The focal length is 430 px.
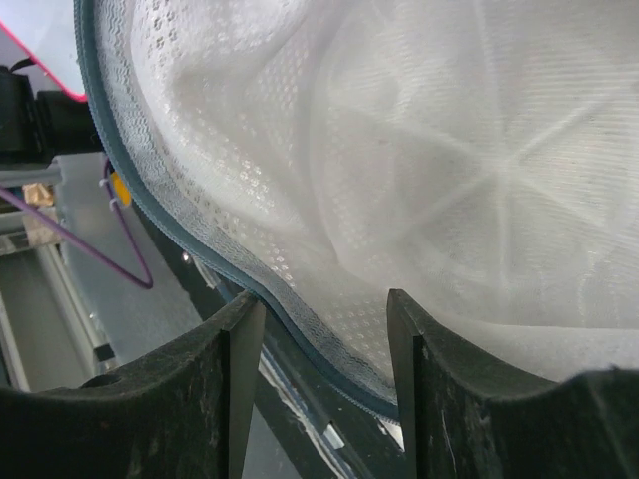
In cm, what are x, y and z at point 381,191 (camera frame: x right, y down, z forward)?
(2.7, -2.1, 18.7)

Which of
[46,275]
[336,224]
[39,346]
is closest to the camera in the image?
[336,224]

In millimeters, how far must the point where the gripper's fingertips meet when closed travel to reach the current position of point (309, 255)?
19

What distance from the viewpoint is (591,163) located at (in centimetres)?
13.0

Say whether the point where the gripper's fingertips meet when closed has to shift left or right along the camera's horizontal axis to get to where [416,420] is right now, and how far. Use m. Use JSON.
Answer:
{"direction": "right", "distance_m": 0.020}

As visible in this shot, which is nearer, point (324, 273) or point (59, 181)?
point (324, 273)

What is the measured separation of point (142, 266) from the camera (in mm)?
506

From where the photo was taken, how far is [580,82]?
0.418ft

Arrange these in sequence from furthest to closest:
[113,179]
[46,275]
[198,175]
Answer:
[46,275], [113,179], [198,175]

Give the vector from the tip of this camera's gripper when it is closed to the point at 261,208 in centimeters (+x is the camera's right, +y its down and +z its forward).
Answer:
(-2.2, -3.0, 0.3)

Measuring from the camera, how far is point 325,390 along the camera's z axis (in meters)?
0.282

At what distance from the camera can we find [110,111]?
12.8cm

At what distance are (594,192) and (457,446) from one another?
4.20 inches

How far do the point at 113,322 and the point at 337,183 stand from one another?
24.92 inches

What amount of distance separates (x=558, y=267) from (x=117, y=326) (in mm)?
681

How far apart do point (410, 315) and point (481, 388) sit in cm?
5.1

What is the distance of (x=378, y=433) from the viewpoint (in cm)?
24.8

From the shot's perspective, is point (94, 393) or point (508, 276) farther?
point (508, 276)

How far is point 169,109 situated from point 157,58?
14mm

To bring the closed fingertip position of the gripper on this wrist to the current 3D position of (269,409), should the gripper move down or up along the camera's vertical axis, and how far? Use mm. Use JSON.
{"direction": "down", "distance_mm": 114}

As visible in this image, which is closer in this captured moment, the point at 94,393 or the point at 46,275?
the point at 94,393

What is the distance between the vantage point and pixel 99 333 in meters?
0.806

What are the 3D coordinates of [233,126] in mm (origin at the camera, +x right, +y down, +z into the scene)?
(-29, -39, 151)

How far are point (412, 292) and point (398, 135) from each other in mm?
68

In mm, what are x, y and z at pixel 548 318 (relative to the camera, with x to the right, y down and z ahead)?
(83, 29, 152)

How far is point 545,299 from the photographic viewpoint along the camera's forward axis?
0.496ft

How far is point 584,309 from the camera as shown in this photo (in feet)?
0.464
